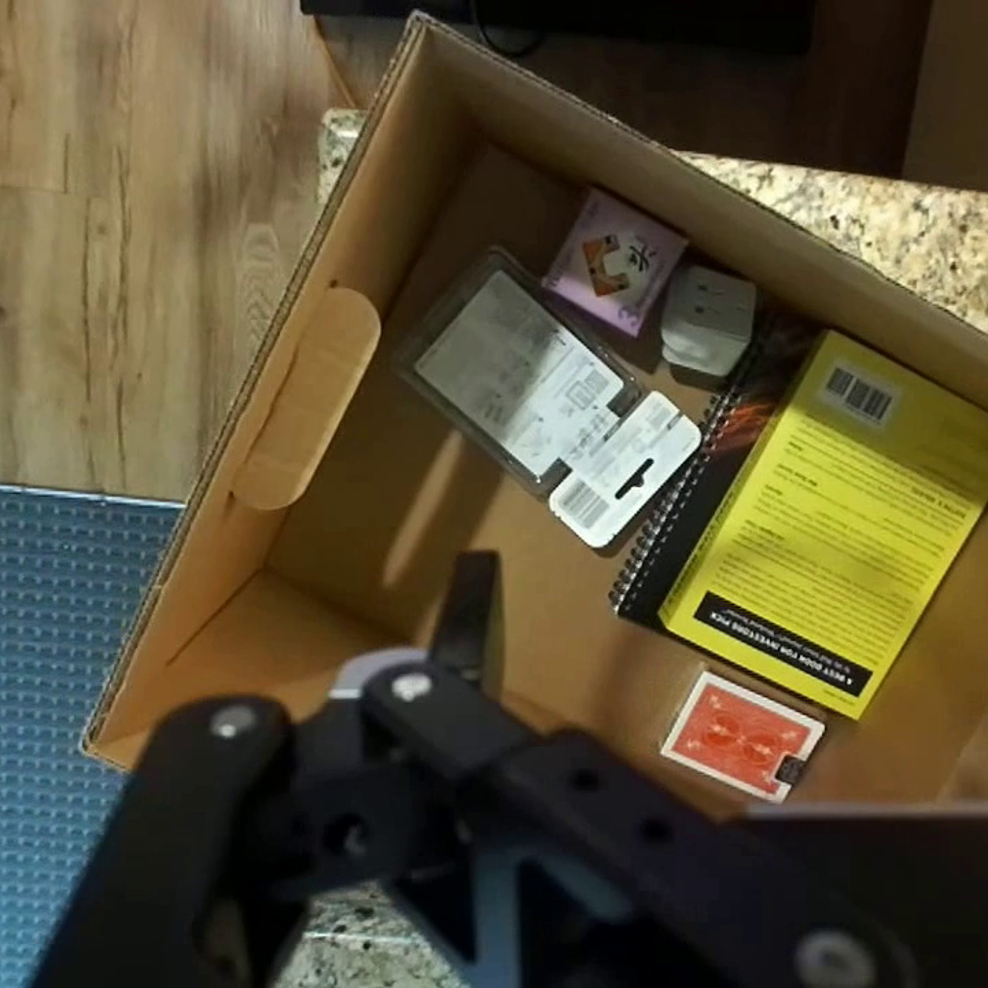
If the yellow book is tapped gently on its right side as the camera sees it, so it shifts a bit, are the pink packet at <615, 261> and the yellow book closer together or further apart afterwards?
Closer together
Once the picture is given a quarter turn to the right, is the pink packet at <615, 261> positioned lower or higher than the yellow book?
Higher
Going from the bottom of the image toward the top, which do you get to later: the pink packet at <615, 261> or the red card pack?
The pink packet
